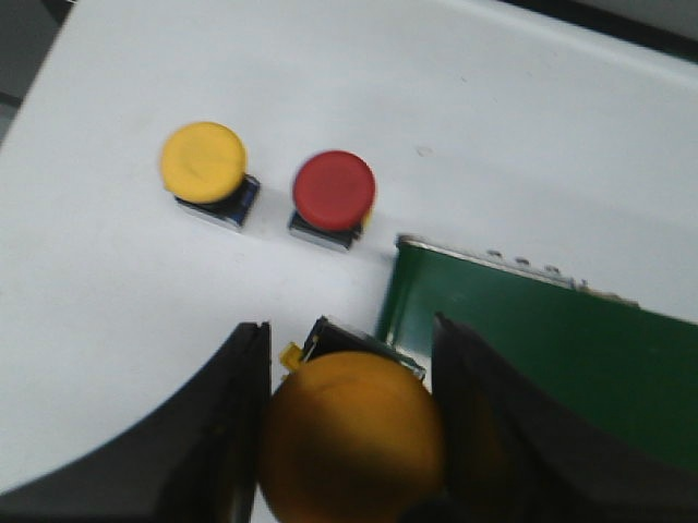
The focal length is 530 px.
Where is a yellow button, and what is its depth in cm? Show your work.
Location: (204, 157)
Edge pixels: (160, 162), (245, 162)
Apparent size = 245 - 160 = 85 px
Physical size: about 3.7 cm
Distance = focal length * physical size / apparent size = 530 * 3.7 / 85 = 23.1 cm
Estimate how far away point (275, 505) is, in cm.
10.4
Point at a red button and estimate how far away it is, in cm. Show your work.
Location: (335, 184)
Edge pixels: (293, 190), (374, 190)
Apparent size = 374 - 293 = 81 px
Physical size: about 3.6 cm
Distance = focal length * physical size / apparent size = 530 * 3.6 / 81 = 23.6 cm
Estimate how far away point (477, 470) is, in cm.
9.4
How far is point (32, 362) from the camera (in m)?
0.284
